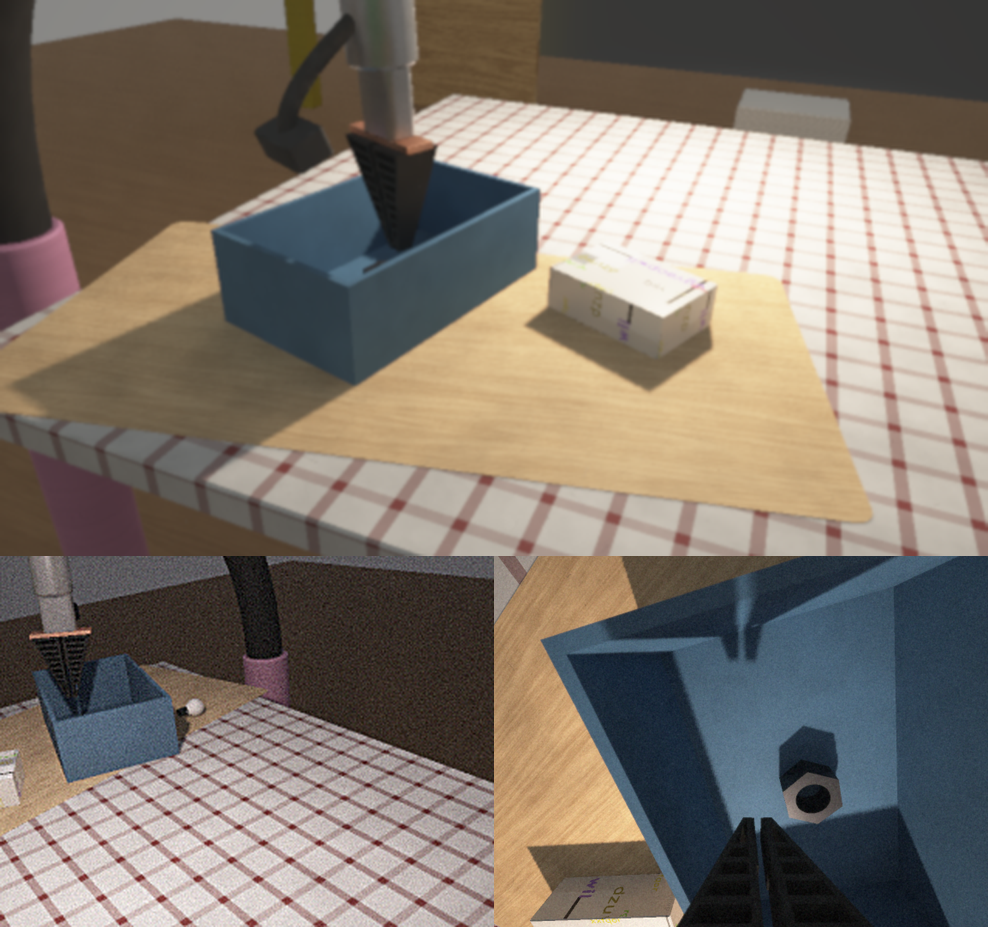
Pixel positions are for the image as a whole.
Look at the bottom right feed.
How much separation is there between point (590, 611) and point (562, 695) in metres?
0.060

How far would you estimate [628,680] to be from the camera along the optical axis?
103 mm

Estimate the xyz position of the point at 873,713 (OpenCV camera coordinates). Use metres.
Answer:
(0.092, -0.019, 0.158)

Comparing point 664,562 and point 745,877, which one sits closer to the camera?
point 745,877

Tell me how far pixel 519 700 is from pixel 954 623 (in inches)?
10.21

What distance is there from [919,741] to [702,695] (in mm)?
140

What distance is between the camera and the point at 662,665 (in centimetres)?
14.8

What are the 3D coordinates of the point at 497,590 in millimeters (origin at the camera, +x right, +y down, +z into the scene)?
(-148, -92, 141)

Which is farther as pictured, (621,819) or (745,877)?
(621,819)

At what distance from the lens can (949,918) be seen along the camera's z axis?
0.490 feet

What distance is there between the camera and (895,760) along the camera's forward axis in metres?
0.171

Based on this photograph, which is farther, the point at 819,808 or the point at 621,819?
the point at 621,819

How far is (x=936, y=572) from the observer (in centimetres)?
10.4

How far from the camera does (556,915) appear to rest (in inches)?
7.47

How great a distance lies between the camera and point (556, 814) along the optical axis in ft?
0.652

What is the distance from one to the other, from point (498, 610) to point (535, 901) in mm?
277

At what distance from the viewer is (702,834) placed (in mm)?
147
